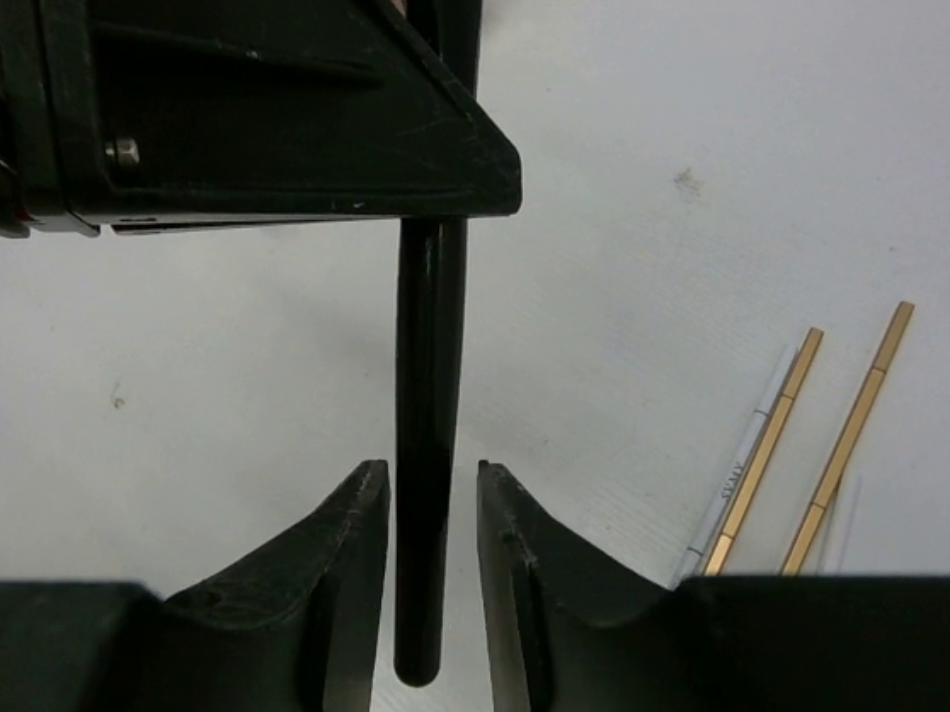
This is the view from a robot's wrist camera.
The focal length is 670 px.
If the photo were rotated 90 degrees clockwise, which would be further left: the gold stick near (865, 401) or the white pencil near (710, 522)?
the white pencil

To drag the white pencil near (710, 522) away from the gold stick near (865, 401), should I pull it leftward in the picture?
yes

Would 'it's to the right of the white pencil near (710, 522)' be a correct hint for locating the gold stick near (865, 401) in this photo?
yes

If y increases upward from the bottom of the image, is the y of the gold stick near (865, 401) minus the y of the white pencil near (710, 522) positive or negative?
positive

